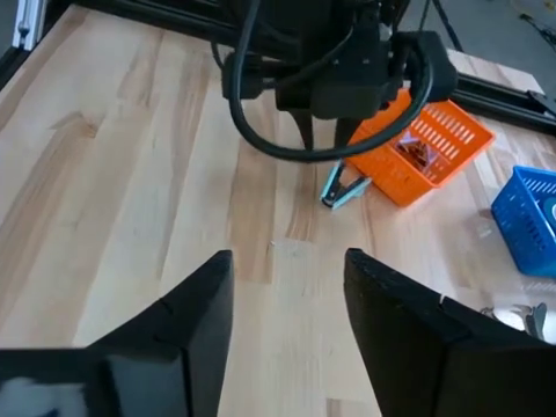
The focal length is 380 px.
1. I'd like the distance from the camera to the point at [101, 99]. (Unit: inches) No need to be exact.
~15 inches
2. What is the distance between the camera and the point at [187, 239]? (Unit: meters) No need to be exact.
~0.31 meters
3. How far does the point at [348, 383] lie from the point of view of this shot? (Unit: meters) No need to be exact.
~0.28 meters
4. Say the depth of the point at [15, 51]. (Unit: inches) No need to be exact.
~15 inches
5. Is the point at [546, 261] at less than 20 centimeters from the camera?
nope
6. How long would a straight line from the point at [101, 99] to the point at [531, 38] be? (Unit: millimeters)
~3962 millimeters
